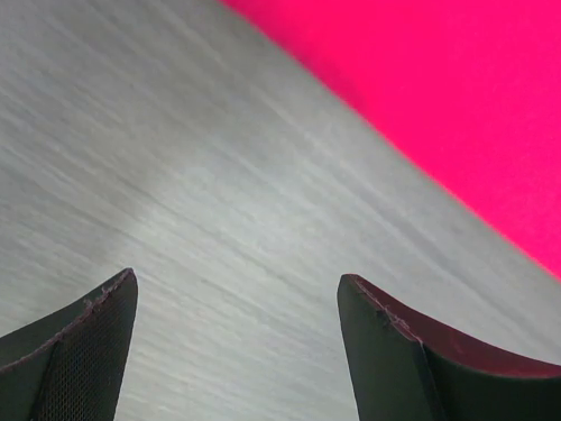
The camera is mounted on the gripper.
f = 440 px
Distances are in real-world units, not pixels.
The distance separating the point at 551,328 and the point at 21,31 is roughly 379 millimetres.
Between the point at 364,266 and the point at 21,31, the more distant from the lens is the point at 364,266.
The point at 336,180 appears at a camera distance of 236 millimetres.
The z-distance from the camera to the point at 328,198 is 240 millimetres.
